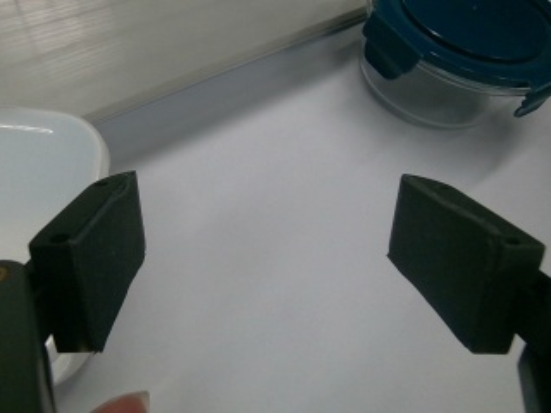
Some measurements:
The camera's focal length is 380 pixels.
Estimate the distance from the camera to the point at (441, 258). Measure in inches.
Around 3.6 inches
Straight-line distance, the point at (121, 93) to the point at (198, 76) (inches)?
Around 2.4 inches
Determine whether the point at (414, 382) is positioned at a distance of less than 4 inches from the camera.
No
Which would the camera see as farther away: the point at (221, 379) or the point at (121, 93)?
The point at (121, 93)
